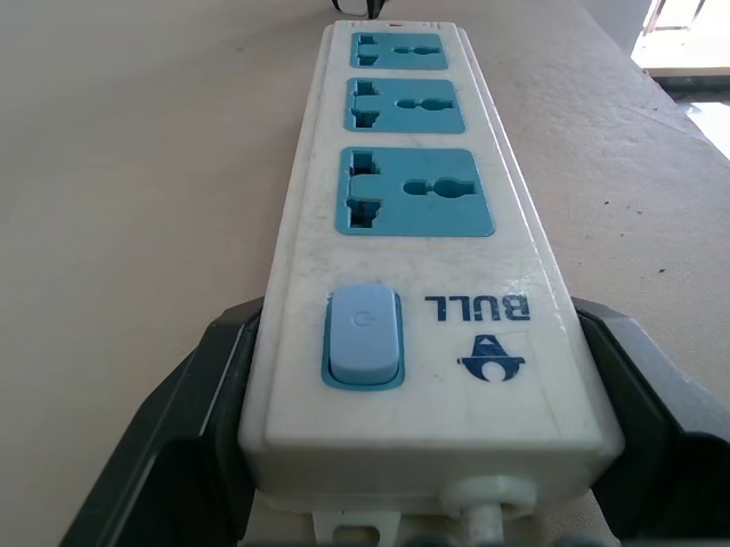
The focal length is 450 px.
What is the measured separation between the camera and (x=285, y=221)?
9.5cm

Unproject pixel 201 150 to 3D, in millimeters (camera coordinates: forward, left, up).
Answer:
(179, 65, 50)

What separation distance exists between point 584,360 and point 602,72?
20.1 cm

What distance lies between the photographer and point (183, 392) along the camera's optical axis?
0.07 metres

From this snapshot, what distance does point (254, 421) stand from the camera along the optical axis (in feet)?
0.21

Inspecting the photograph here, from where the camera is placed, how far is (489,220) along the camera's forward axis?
93 millimetres

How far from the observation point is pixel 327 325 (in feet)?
0.24

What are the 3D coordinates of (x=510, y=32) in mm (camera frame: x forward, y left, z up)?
(254, -83, 139)

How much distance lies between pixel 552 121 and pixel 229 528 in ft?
0.61

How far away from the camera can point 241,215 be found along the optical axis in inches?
5.94

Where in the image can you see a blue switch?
(365, 336)

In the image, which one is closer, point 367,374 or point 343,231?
point 367,374

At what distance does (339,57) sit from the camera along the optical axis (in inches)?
6.16

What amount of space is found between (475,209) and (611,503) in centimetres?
5.8

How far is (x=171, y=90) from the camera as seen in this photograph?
0.703 ft

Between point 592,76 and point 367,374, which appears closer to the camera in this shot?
point 367,374

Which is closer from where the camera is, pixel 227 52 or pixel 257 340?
pixel 257 340
